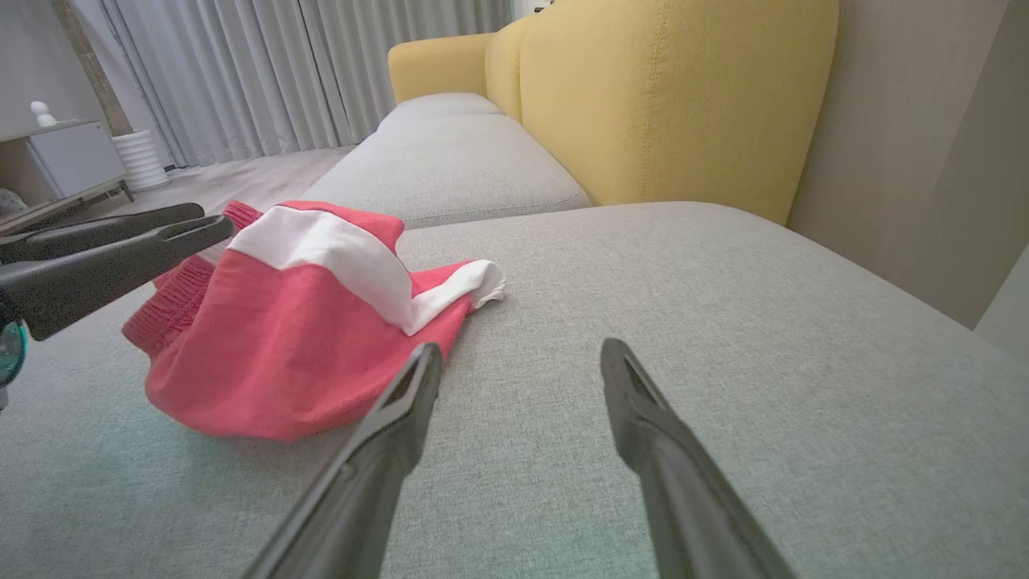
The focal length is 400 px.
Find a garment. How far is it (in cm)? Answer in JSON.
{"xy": [280, 326], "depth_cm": 19.2}
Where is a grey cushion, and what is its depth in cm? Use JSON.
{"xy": [852, 403], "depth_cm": 21.1}
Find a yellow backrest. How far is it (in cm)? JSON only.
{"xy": [670, 89], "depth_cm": 55.3}
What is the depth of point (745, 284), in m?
0.308
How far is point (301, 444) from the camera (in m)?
0.206
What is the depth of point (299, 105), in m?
3.199
